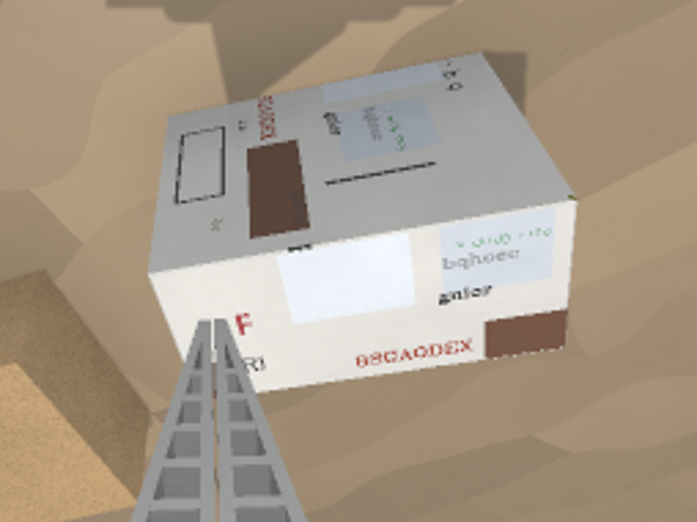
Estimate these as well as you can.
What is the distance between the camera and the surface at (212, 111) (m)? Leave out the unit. 0.284
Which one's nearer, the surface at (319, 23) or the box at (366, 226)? box at (366, 226)
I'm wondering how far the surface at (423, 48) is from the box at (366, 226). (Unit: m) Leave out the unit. 0.102
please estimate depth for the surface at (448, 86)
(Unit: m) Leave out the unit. 0.272
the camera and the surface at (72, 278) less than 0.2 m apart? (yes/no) No.
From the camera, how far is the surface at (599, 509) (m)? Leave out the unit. 0.537
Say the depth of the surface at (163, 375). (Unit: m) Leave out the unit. 0.394
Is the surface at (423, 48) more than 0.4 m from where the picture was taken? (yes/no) No.
